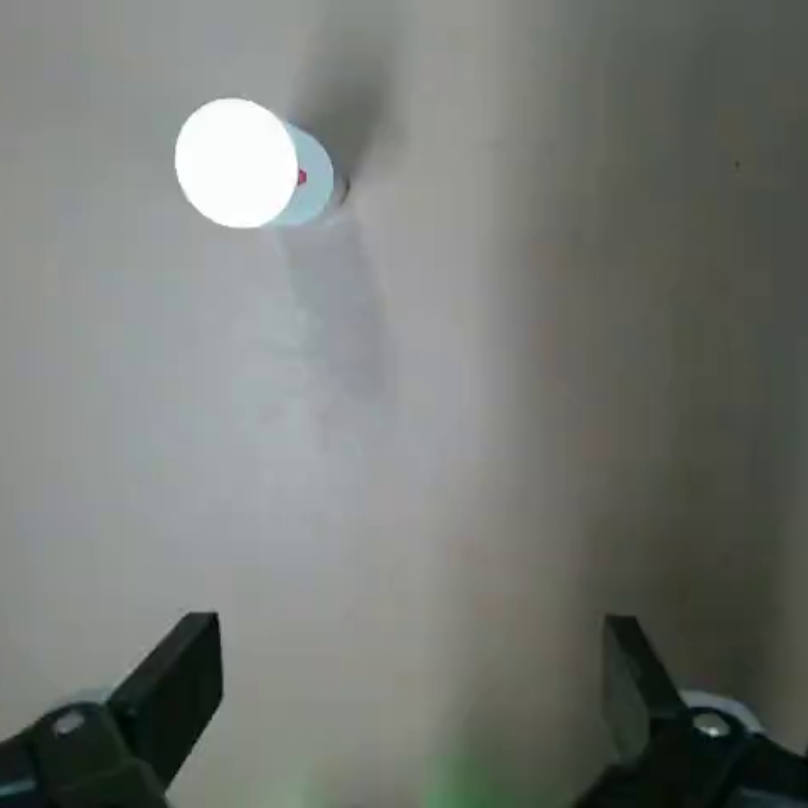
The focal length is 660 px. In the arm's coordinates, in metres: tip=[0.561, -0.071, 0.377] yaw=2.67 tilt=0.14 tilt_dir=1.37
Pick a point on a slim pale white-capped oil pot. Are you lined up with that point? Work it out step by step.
Slim pale white-capped oil pot: pixel (251, 165)
Spot straight below the gripper: (429, 353)
Gap right in the image ≈ -0.082 m
Gap up in the image ≈ 0.123 m
Image right, in the arm's axes = (cos(yaw), sin(yaw)) = (cos(2.67), sin(2.67)) = (-0.891, 0.454)
Image up, in the arm's axes = (-sin(yaw), cos(yaw)) = (-0.454, -0.891)
Move = gap right × image right + gap up × image up = -0.082 × (-0.891, 0.454) + 0.123 × (-0.454, -0.891) = (0.017, -0.147) m
Goal = tip + move = (0.561, -0.071) + (0.017, -0.147) = (0.578, -0.218) m
Length of the move = √(0.017² + (-0.147)²) = 0.148 m
Lined up (within 0.02 m)? 0.148 ≥ 0.02, so no
